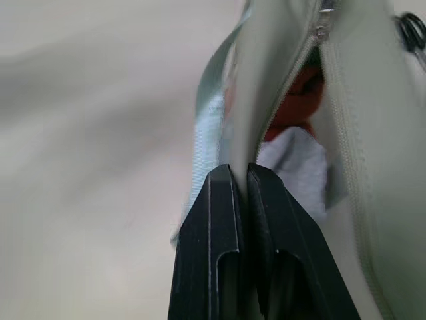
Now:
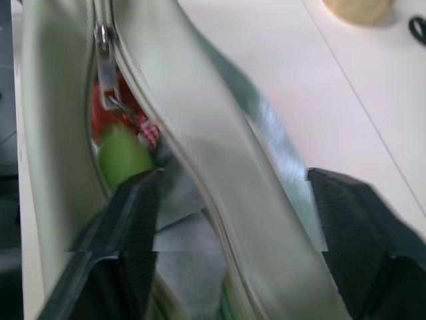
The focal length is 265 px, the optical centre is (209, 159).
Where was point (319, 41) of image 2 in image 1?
hidden
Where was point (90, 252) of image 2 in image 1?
on the gripper
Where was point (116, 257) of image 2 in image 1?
on the gripper
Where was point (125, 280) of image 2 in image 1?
on the gripper
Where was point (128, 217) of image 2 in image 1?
on the gripper
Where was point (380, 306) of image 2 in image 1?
on the gripper
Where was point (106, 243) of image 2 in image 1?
on the gripper
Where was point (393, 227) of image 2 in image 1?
on the gripper
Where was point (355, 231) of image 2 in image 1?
on the gripper
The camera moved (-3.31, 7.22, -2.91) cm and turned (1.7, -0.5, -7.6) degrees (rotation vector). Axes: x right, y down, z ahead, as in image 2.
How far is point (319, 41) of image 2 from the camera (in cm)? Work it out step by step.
Match in image 1: hidden, so can't triangulate
Depth by eye ~ 35.3 cm
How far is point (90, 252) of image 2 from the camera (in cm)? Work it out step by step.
Match in image 1: it moves with the camera, so can't triangulate
Depth by eye ~ 6.0 cm
